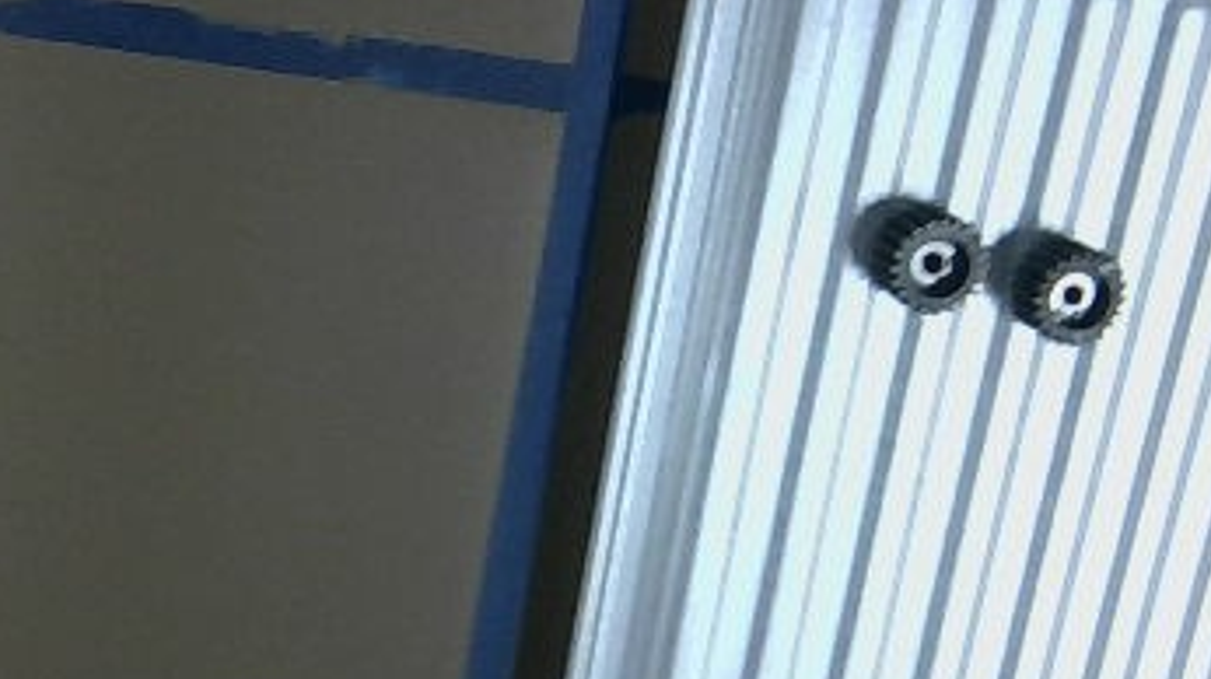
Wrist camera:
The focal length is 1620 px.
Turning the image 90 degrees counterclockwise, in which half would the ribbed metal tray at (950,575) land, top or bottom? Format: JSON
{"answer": "top"}

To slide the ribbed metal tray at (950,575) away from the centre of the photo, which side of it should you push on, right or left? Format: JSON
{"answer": "left"}

